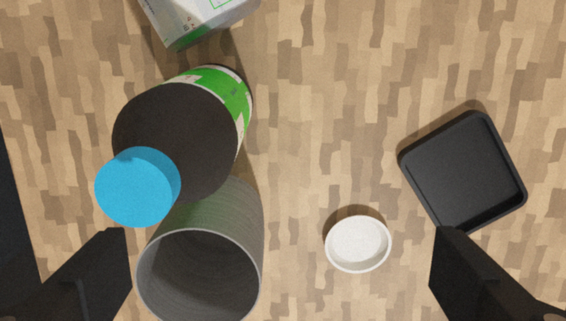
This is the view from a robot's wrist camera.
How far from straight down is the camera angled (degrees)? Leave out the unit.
20

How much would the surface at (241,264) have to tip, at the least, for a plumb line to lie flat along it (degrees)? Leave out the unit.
3

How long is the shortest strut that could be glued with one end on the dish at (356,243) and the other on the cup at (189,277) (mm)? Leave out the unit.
60

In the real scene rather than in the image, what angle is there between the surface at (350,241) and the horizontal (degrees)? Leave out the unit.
0

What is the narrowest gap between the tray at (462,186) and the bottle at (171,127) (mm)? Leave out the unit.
132

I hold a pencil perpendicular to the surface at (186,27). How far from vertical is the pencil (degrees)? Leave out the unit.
16

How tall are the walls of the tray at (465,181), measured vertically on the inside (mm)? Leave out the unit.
8

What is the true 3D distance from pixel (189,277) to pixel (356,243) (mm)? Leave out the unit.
156

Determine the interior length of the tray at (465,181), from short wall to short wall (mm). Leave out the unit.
94

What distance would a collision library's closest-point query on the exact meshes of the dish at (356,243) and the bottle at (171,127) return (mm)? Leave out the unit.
120

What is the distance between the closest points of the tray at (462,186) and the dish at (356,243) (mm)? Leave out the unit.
38

